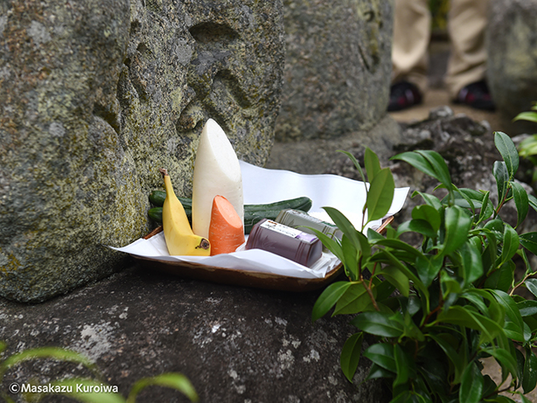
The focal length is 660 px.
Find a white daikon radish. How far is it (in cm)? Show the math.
Pixel: (214, 177)
Edge pixels: (206, 237), (218, 124)
Size in pixels = sqrt((218 - 206)**2 + (237 - 124)**2) = 114 px
True size ~ 14.1 cm
Depth = focal length * true size / size in pixels = 660 * 14.1 / 114 = 81.6 cm
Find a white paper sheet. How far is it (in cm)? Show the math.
Pixel: (275, 192)
Edge pixels: (113, 247), (407, 190)
Size in pixels = sqrt((407 - 113)**2 + (247 - 190)**2) = 299 px
True size ~ 41.7 cm
Depth = focal length * true size / size in pixels = 660 * 41.7 / 299 = 92.0 cm
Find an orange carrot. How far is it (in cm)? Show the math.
Pixel: (225, 227)
Edge pixels: (222, 196), (226, 253)
Size in pixels = sqrt((226 - 222)**2 + (253 - 196)**2) = 57 px
True size ~ 6.9 cm
Depth = focal length * true size / size in pixels = 660 * 6.9 / 57 = 79.9 cm
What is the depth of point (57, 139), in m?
0.698
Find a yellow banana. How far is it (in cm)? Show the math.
Pixel: (179, 226)
Edge pixels: (158, 170), (191, 255)
Size in pixels = sqrt((191 - 158)**2 + (255 - 170)**2) = 91 px
True size ~ 11.1 cm
Depth = focal length * true size / size in pixels = 660 * 11.1 / 91 = 80.5 cm
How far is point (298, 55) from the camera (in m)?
1.305
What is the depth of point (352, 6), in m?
1.300
